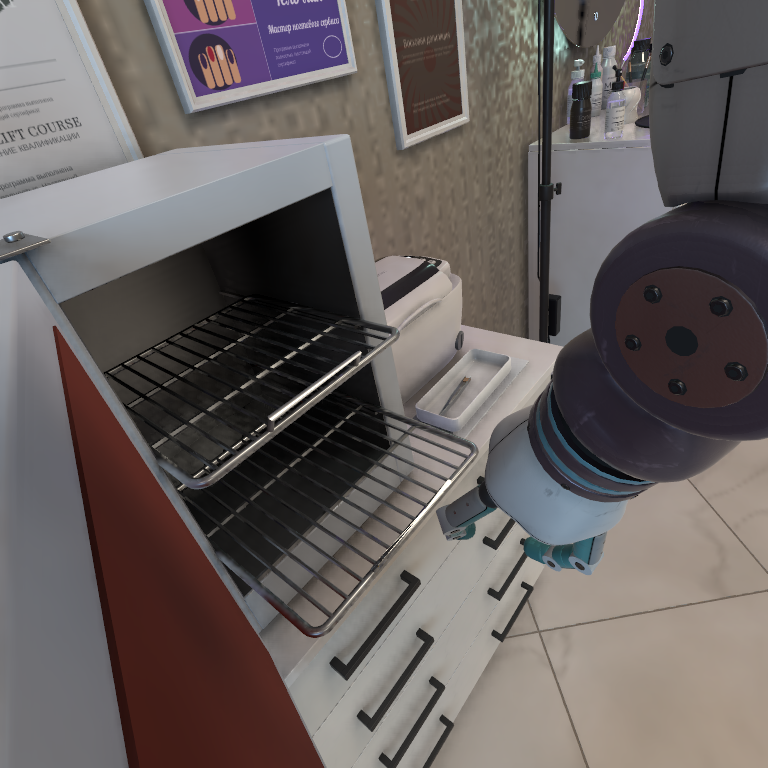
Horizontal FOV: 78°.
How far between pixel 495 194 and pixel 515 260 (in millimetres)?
258

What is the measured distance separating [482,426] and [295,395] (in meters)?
0.398

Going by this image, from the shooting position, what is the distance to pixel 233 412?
0.743 meters

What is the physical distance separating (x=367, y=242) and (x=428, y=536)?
0.426m

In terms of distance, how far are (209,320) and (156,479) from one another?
0.288 meters

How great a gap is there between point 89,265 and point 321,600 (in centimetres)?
41.7

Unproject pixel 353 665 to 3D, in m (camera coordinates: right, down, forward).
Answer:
(-0.036, 0.335, 0.559)

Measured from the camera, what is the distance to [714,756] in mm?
928

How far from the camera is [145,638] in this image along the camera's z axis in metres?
0.109

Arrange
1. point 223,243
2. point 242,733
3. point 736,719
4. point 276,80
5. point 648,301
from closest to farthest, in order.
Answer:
point 648,301
point 242,733
point 223,243
point 276,80
point 736,719

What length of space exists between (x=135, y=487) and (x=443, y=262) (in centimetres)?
69.5

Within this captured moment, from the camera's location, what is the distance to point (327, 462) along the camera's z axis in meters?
0.614

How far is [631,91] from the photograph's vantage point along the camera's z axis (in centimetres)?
128.5

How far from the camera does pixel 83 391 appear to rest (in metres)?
0.212

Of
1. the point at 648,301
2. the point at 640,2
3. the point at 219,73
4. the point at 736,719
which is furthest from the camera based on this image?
the point at 640,2

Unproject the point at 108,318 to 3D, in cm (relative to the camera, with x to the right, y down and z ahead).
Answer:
(-33.3, -7.9, 57.0)

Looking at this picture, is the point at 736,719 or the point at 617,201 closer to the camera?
the point at 736,719

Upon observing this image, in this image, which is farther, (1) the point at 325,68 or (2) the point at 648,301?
(1) the point at 325,68

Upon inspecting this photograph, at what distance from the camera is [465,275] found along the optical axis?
1.293m

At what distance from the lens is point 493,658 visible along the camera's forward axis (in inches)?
45.01

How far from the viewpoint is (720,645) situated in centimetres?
108.0

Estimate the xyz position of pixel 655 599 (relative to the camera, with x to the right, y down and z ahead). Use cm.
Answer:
(68.5, 54.4, 118.8)

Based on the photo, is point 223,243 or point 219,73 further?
point 219,73
